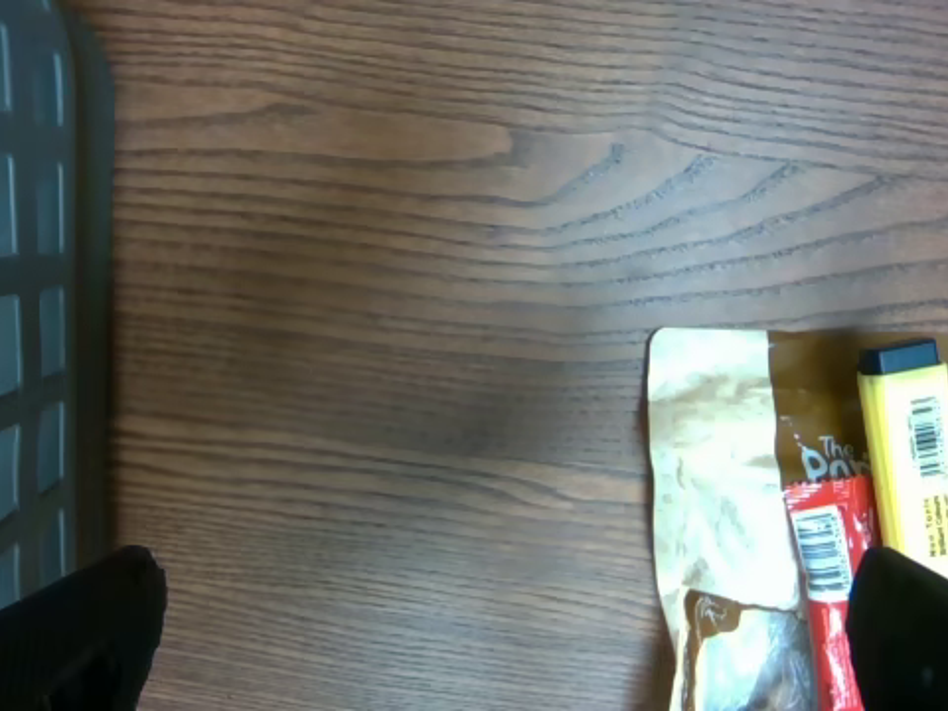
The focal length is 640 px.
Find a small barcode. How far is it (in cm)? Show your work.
Location: (925, 407)
Opposite edges: (922, 398), (930, 474)
Apparent size = sqrt((930 - 922)^2 + (474 - 398)^2) = 76 px
True size ≈ 2.5 cm
Distance = focal length * true size / apparent size = 640 * 2.5 / 76 = 21.1 cm
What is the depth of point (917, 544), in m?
0.207
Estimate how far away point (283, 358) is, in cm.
24.5
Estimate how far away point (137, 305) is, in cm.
24.2
